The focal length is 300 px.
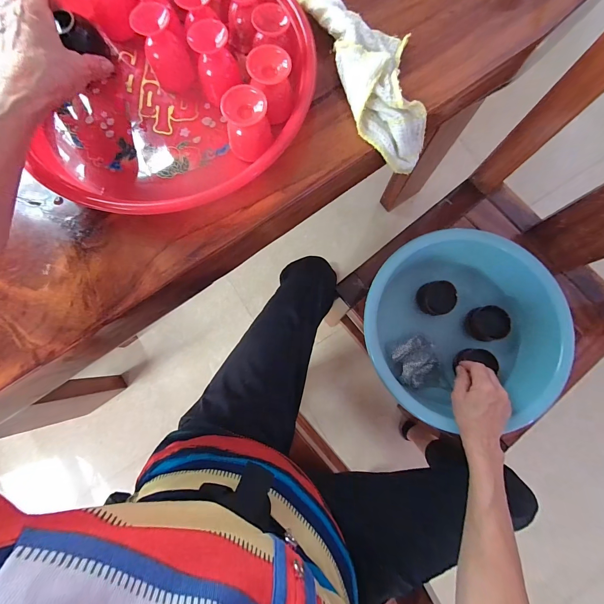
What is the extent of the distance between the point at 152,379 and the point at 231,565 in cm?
88.3

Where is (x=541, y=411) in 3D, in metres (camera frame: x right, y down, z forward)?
(0.360, 0.164, 0.451)

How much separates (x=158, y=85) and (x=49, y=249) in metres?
0.209

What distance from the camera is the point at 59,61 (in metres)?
0.260

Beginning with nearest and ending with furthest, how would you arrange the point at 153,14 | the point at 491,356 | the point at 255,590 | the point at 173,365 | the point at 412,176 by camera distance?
the point at 255,590 → the point at 153,14 → the point at 491,356 → the point at 412,176 → the point at 173,365

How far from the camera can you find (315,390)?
3.149 ft

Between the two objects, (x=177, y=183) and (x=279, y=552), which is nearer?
(x=279, y=552)

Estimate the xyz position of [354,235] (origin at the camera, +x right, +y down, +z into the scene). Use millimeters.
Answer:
(187, -236, 1058)

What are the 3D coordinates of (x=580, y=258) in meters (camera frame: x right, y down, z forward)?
(0.528, -0.083, 0.567)

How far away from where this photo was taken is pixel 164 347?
0.996 m

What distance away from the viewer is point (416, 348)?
532mm

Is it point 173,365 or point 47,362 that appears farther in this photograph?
point 173,365

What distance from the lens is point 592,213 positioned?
0.490m

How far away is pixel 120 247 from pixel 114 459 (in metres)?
0.981

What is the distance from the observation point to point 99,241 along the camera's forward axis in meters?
0.299

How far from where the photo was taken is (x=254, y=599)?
0.200 m

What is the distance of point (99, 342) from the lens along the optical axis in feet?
1.026

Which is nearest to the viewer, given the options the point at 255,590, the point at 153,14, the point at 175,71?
the point at 255,590

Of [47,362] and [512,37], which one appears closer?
[47,362]

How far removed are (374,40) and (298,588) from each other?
514 millimetres

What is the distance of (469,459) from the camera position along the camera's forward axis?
1.337 feet

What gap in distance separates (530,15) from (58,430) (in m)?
1.483

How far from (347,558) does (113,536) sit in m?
0.283
